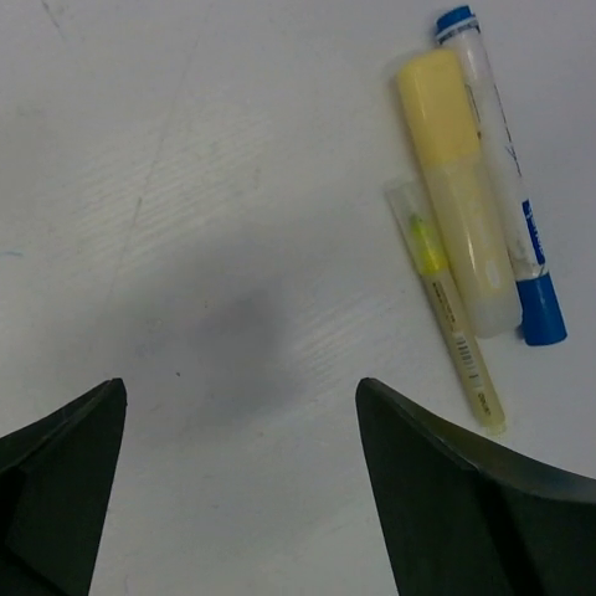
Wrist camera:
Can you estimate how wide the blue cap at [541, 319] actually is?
~1.4 cm

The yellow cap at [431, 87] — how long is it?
~4.2 cm

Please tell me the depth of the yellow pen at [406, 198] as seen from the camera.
~20.4 cm

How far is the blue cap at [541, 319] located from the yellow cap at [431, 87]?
~10.7 cm

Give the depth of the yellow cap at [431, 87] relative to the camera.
~18.7 cm

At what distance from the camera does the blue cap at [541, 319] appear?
~20.6 cm

